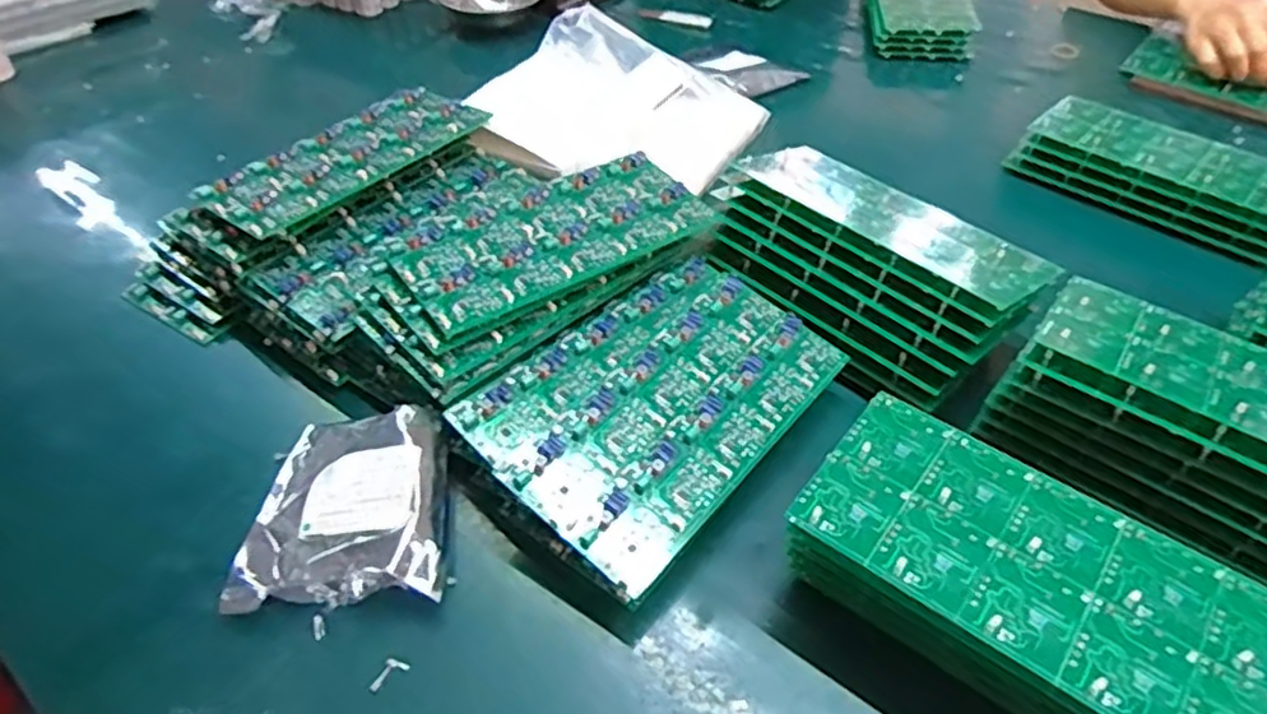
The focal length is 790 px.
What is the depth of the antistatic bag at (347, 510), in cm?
47.0
